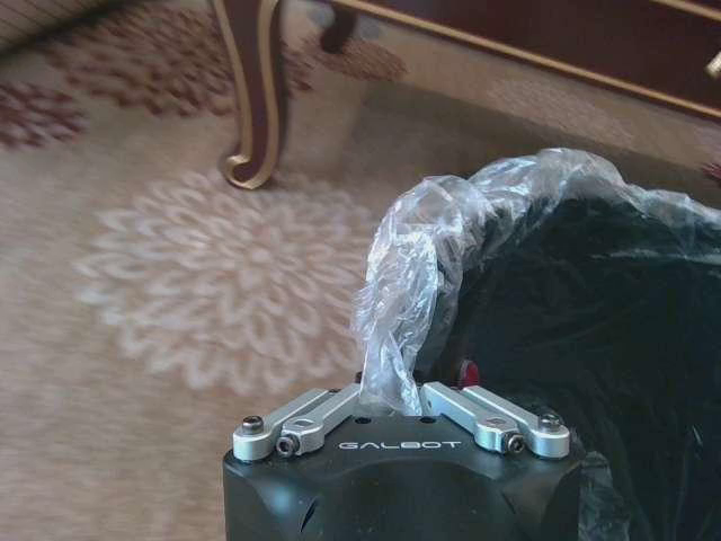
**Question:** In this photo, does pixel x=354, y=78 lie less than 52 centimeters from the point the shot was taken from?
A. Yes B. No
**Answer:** B

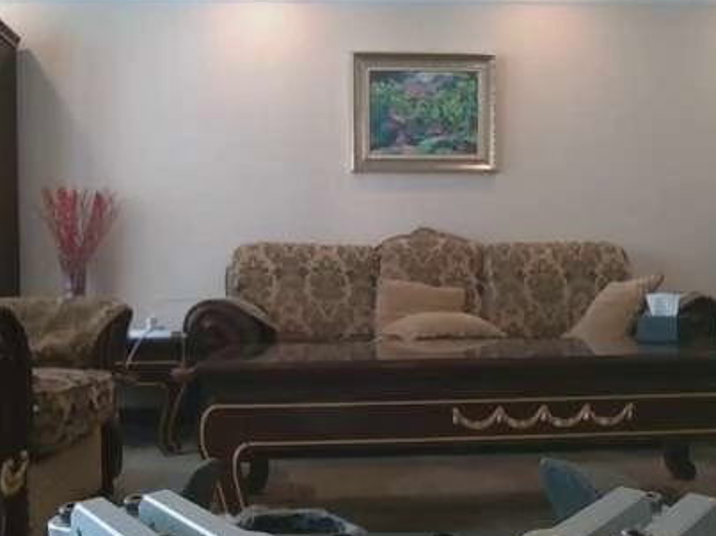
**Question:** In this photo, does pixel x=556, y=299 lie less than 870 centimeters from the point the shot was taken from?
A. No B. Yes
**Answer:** B

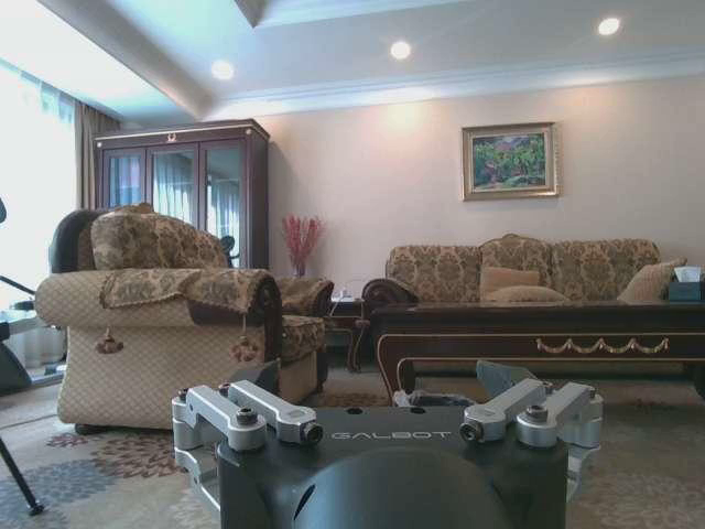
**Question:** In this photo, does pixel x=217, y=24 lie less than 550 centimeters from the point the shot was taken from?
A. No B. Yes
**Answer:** B

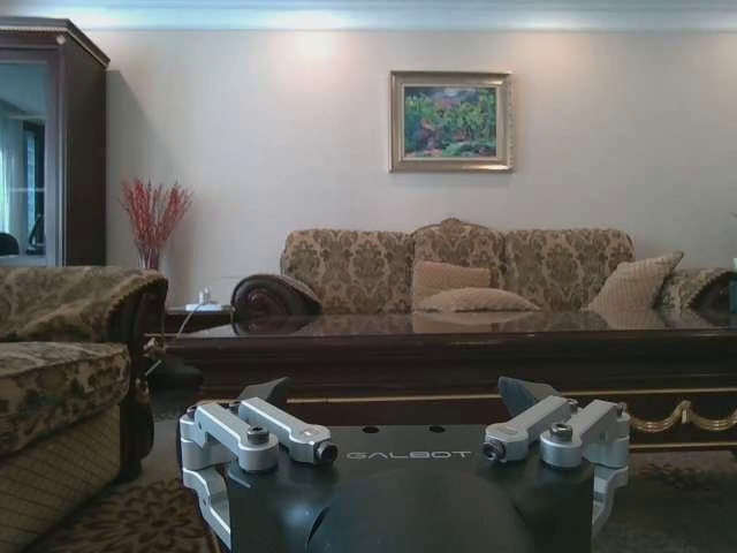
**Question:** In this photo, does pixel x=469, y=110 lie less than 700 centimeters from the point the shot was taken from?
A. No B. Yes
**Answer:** B

